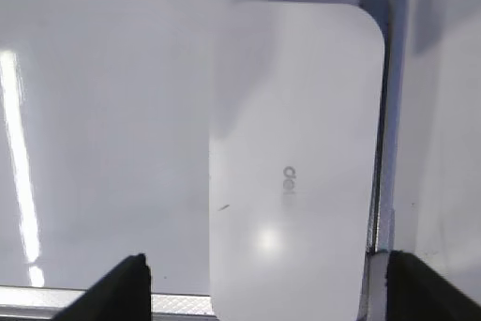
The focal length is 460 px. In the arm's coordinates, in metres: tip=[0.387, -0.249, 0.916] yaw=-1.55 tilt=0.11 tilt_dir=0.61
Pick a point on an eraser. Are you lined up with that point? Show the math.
Eraser: at (292, 166)
Where the gripper would land: (272, 206)
Error right in the image ~ 0.007 m
Error up in the image ~ 0.016 m
Image right, in the arm's axes = (cos(yaw), sin(yaw)) = (cos(-1.55), sin(-1.55)) = (0.021, -1.000)
Image up, in the arm's axes = (-sin(yaw), cos(yaw)) = (1.000, 0.021)
Move = error right * image right + error up * image up = 0.007 * (0.021, -1.000) + 0.016 * (1.000, 0.021) = (0.016, -0.007) m
Goal = tip + move = (0.387, -0.249) + (0.016, -0.007) = (0.403, -0.256) m
Length of the move = sqrt(0.016**2 + (-0.007)**2) = 0.017 m
Lined up (within 0.02 m)? 0.017 < 0.02, so yes
